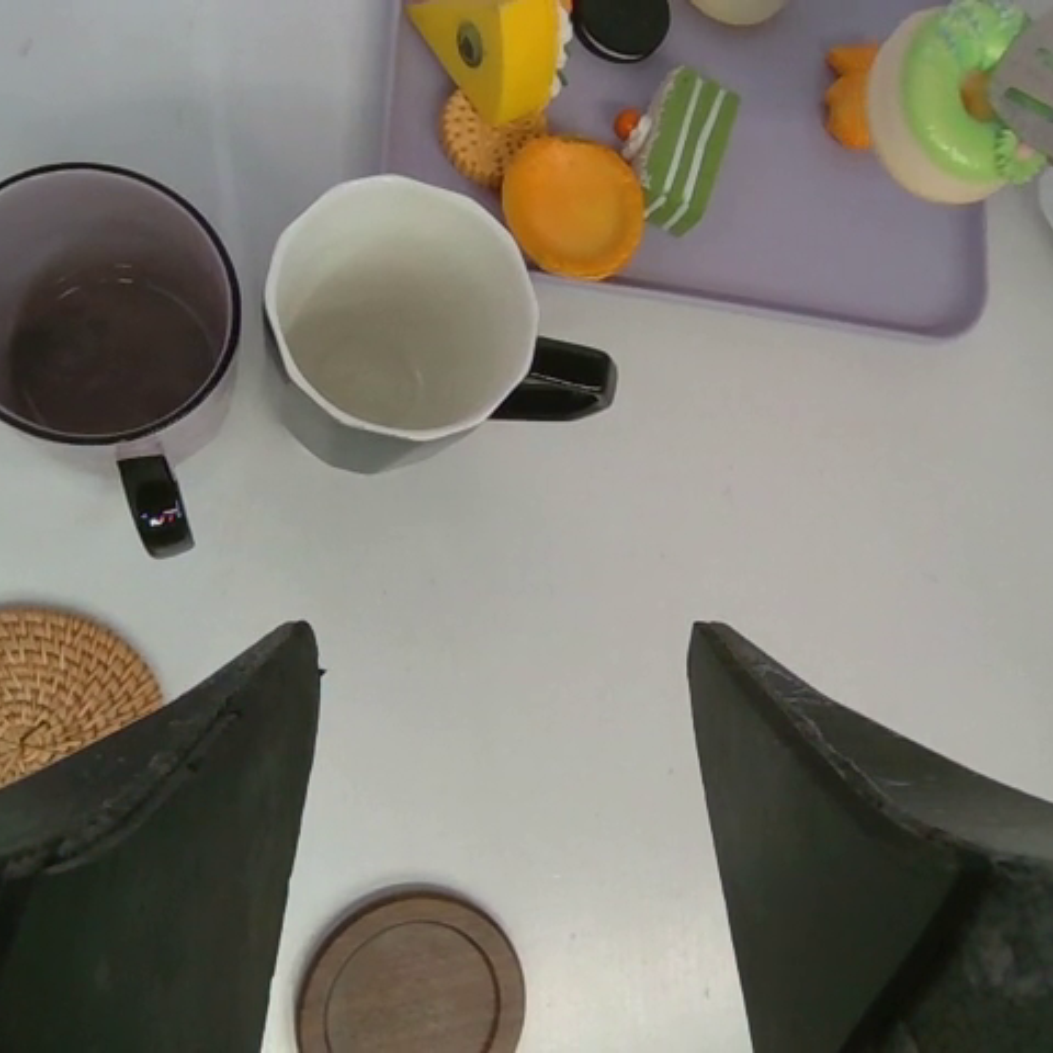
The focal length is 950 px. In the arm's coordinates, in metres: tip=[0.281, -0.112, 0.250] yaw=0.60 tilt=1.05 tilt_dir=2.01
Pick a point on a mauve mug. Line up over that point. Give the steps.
Mauve mug: at (86, 279)
Going straight down, the gripper lands at: (347, 660)
Error right in the image ≈ -0.103 m
Error up in the image ≈ 0.142 m
Image right, in the arm's axes = (cos(yaw), sin(yaw)) = (cos(0.60), sin(0.60)) = (0.825, 0.565)
Image up, in the arm's axes = (-sin(yaw), cos(yaw)) = (-0.565, 0.825)
Move = error right × image right + error up × image up = -0.103 × (0.825, 0.565) + 0.142 × (-0.565, 0.825) = (-0.165, 0.059) m
Target = tip + move = (0.281, -0.112) + (-0.165, 0.059) = (0.116, -0.053) m
Length of the move = √((-0.165)² + 0.059²) = 0.175 m
Lined up to begin with (within 0.02 m)? 0.175 ≥ 0.02, so no
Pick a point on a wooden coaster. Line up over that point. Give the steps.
Wooden coaster: at (415, 970)
Going straight down, the gripper lands at: (347, 660)
Error right in the image ≈ 0.028 m
Error up in the image ≈ -0.121 m
Image right, in the arm's axes = (cos(yaw), sin(yaw)) = (cos(0.60), sin(0.60)) = (0.825, 0.565)
Image up, in the arm's axes = (-sin(yaw), cos(yaw)) = (-0.565, 0.825)
Move = error right × image right + error up × image up = 0.028 × (0.825, 0.565) + (-0.121) × (-0.565, 0.825) = (0.091, -0.084) m
Target = tip + move = (0.281, -0.112) + (0.091, -0.084) = (0.372, -0.196) m
Length of the move = √(0.091² + (-0.084)²) = 0.124 m
Lined up to begin with (within 0.02 m)? 0.124 ≥ 0.02, so no
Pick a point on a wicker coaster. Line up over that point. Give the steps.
Wicker coaster: at (27, 681)
Going straight down, the gripper lands at: (347, 660)
Error right in the image ≈ -0.117 m
Error up in the image ≈ -0.007 m
Image right, in the arm's axes = (cos(yaw), sin(yaw)) = (cos(0.60), sin(0.60)) = (0.825, 0.565)
Image up, in the arm's axes = (-sin(yaw), cos(yaw)) = (-0.565, 0.825)
Move = error right × image right + error up × image up = -0.117 × (0.825, 0.565) + (-0.007) × (-0.565, 0.825) = (-0.093, -0.072) m
Target = tip + move = (0.281, -0.112) + (-0.093, -0.072) = (0.188, -0.184) m
Length of the move = √((-0.093)² + (-0.072)²) = 0.118 m
Lined up to begin with (within 0.02 m)? 0.118 ≥ 0.02, so no
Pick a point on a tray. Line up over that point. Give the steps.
Tray: at (814, 242)
Going straight down, the gripper lands at: (347, 660)
Error right in the image ≈ 0.220 m
Error up in the image ≈ 0.202 m
Image right, in the arm's axes = (cos(yaw), sin(yaw)) = (cos(0.60), sin(0.60)) = (0.825, 0.565)
Image up, in the arm's axes = (-sin(yaw), cos(yaw)) = (-0.565, 0.825)
Move = error right × image right + error up × image up = 0.220 × (0.825, 0.565) + 0.202 × (-0.565, 0.825) = (0.067, 0.291) m
Target = tip + move = (0.281, -0.112) + (0.067, 0.291) = (0.348, 0.179) m
Length of the move = √(0.067² + 0.291²) = 0.299 m
Lined up to begin with (within 0.02 m)? 0.299 ≥ 0.02, so no
